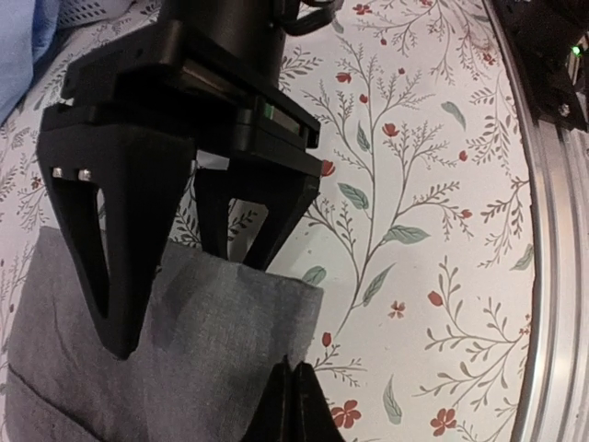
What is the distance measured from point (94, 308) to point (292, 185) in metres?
0.10

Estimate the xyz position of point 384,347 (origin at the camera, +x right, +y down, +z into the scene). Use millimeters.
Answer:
(54, 76, 167)

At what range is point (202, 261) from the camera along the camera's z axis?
140mm

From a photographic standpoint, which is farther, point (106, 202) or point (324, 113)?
point (324, 113)

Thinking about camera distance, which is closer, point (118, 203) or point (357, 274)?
point (118, 203)

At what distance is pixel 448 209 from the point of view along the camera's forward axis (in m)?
0.19

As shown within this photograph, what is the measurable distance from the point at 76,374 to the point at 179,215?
0.439 ft

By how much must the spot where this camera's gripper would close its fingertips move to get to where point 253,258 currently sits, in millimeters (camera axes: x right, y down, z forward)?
(-18, -32, 54)

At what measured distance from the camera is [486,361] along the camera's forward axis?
0.16m

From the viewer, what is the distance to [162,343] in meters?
0.15

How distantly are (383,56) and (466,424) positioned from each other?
27.9 centimetres

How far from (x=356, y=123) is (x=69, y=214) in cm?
18.4

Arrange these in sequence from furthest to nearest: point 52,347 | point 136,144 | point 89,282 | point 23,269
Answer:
point 23,269 → point 52,347 → point 89,282 → point 136,144

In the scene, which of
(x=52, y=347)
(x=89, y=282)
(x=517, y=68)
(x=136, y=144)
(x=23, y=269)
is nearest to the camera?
(x=136, y=144)

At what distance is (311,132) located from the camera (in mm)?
139

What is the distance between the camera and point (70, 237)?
0.09 metres

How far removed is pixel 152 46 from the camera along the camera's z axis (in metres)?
0.06

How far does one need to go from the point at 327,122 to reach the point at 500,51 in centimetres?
20.6

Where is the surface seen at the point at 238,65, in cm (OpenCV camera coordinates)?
(-1.5, -4.3, 8.1)

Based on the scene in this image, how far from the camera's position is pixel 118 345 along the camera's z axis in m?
0.09

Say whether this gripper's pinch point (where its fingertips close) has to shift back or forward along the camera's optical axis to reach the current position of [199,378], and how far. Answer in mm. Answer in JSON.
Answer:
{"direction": "forward", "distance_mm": 38}

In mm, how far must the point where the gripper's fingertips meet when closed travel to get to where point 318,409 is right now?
29

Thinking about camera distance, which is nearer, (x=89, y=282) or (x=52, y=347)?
(x=89, y=282)

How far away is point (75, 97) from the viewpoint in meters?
0.08

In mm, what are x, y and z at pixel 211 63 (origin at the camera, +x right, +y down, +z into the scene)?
(-20, -39, 72)

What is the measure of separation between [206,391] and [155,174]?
0.364ft

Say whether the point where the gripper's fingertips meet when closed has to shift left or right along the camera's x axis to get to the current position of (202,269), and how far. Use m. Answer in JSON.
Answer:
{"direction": "left", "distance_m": 0.041}
